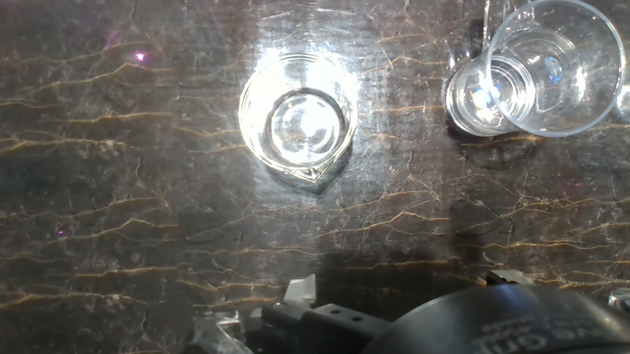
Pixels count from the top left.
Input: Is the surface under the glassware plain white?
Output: No, it's dark with golden-brown veins.
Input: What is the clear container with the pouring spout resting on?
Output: A dark, veined surface.
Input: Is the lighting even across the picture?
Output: No, there is a bright glare around the glass container near the middle, while much of the rest is dark.
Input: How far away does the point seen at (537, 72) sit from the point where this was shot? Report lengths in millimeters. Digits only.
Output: 358
